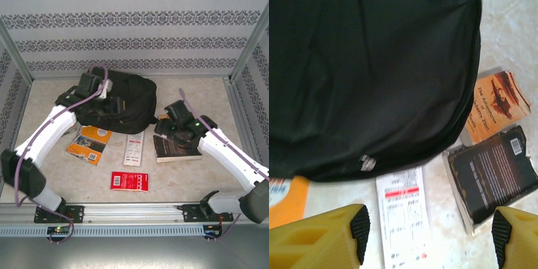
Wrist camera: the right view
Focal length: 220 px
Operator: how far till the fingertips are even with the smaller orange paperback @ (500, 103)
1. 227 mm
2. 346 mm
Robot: 2.
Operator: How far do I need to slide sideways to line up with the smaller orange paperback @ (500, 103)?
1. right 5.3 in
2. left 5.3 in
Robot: 1.
